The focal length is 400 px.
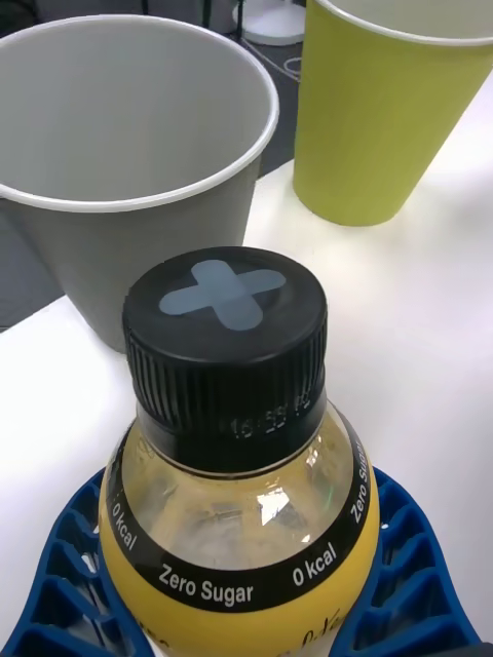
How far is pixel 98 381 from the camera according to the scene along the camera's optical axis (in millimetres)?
390

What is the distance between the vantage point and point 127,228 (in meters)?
0.22

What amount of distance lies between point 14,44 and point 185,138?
140mm

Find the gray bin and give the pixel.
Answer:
(134, 175)

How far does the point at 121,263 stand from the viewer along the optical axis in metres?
0.25

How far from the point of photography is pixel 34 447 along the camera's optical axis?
0.35m

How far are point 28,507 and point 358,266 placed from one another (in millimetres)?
420

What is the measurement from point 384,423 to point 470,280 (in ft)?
0.75

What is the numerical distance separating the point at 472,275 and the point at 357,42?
29.9 centimetres

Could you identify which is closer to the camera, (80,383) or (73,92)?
(73,92)

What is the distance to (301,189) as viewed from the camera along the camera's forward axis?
529 mm

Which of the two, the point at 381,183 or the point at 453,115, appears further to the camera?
the point at 381,183

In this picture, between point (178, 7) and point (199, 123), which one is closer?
point (199, 123)

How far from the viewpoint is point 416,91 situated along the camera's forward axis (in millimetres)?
359

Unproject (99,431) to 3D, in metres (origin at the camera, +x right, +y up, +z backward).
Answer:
(-0.133, -0.092, -0.367)

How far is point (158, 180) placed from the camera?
1.350 feet

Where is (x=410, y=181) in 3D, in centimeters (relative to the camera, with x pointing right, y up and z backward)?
(19.5, 17.7, -47.4)

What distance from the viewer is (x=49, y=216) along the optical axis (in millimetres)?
208
